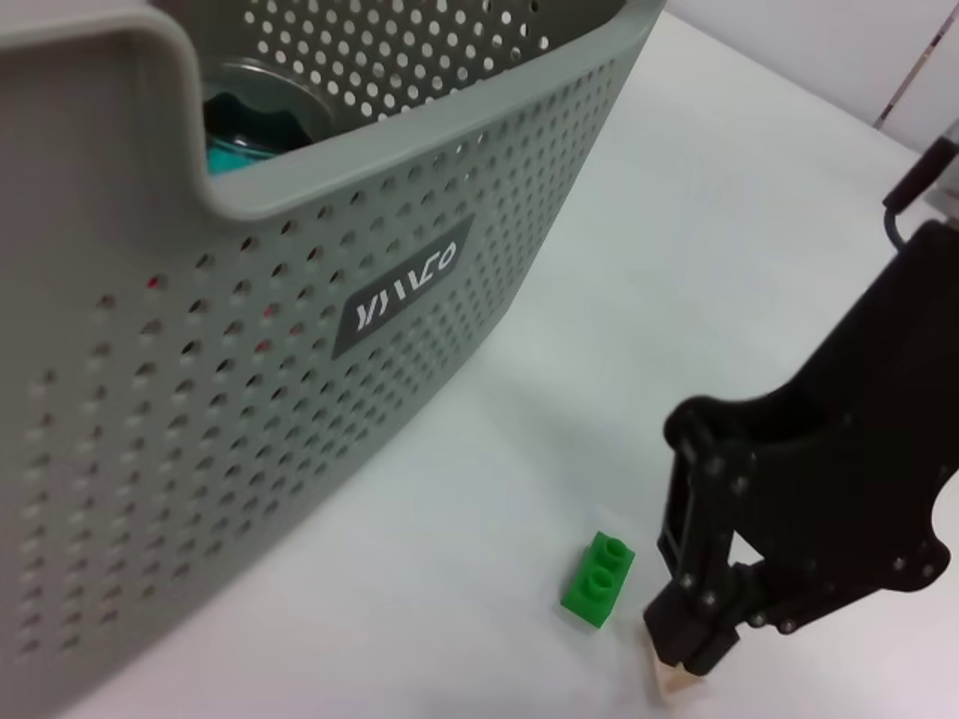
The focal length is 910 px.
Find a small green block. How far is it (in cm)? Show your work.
Position in the image: (600, 577)
Edges: (578, 618), (619, 541)
Apparent span = √((619 − 578)² + (618 − 541)²) = 87 px
True span ≈ 3.1 cm
Distance = focal length × true span ÷ apparent span = 910 × 3.1 ÷ 87 = 32.4 cm
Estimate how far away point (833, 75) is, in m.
0.779
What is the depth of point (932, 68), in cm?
74.2
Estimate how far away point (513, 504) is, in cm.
33.0
